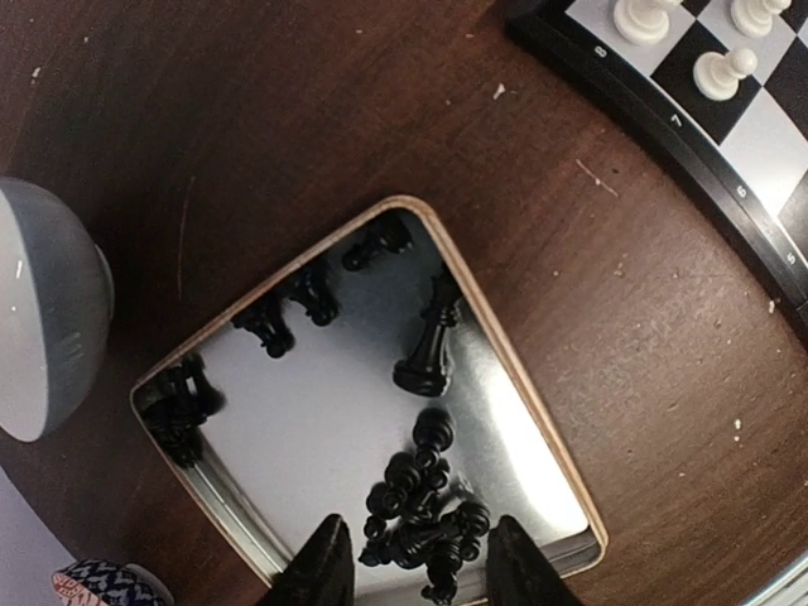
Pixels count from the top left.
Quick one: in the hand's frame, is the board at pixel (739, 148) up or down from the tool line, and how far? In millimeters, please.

It's 94 mm up in the gripper's frame.

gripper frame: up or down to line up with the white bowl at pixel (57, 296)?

You'd move up.

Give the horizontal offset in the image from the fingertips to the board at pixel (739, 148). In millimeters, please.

About 103 mm to the right.

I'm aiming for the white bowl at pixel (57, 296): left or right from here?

I'd say left.

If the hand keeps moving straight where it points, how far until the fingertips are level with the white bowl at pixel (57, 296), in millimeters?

Roughly 45 mm.

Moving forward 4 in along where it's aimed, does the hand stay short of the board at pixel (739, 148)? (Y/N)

N

